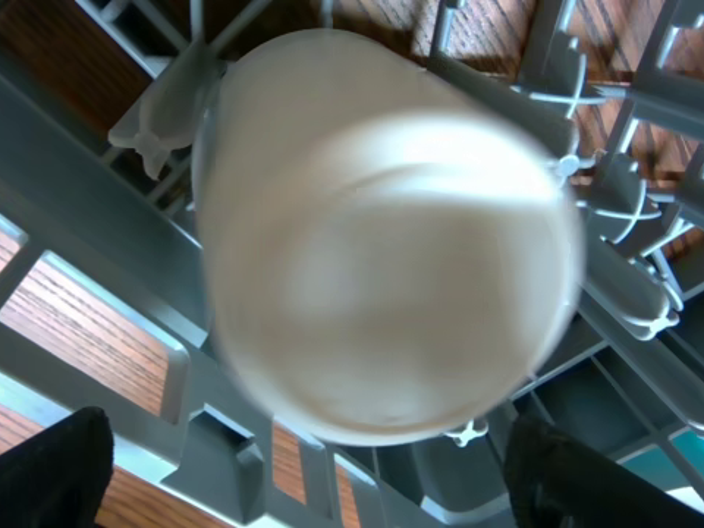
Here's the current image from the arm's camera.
What is the direct line distance between the surface at column 572, row 332 and the surface at column 547, row 508?

16.6 cm

What's the distance to the surface at column 502, row 316 from the camera position?

7.4 cm

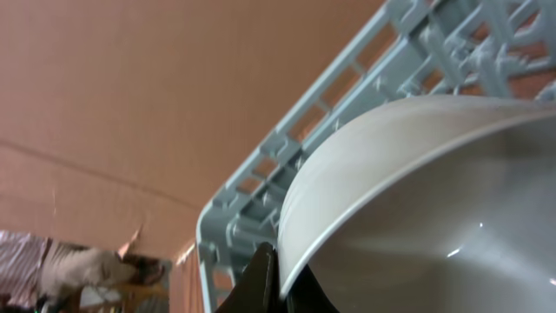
What is the direct line distance between the surface at column 150, row 270 and the surface at column 439, row 41?

196.1 cm

What's the distance to the surface at column 159, row 95 from the camera position?

35.1 cm

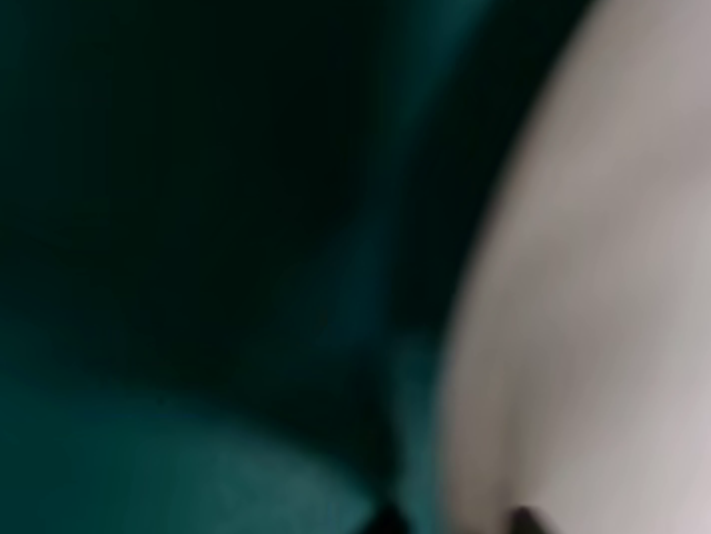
What is the direct line distance between the surface at column 678, row 347 and the surface at column 670, row 523?

3.4 cm

What's the distance to the surface at column 228, row 441 from the camera position?

9.4 cm

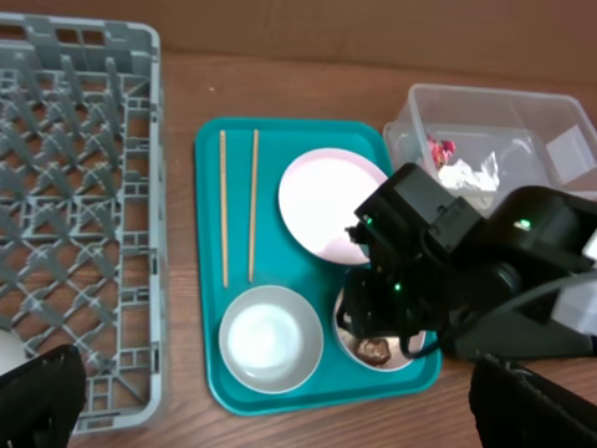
What is the direct line distance between the surface at column 348, row 370 and the surface at column 90, row 96?

51.5 cm

What's the distance to the surface at column 348, row 370 from the camera position?

51.0 cm

